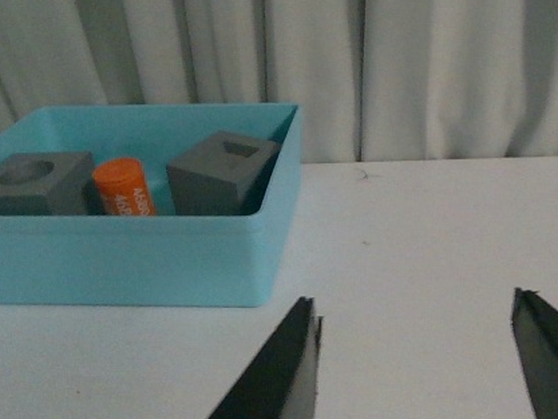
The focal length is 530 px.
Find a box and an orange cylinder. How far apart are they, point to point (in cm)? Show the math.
Box: pixel (177, 260), depth ≈ 44.2 cm
Orange cylinder: pixel (121, 178), depth ≈ 50.9 cm
Gap across the image ≈ 10.2 cm
Depth gap = 50.9 − 44.2 = 6.7 cm
Straight-line distance = √(gap across the image² + depth gap²) = √(10.2² + 6.7²) = 12.2 cm
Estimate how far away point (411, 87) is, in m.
0.641
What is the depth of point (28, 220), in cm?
42.0
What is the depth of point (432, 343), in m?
0.439
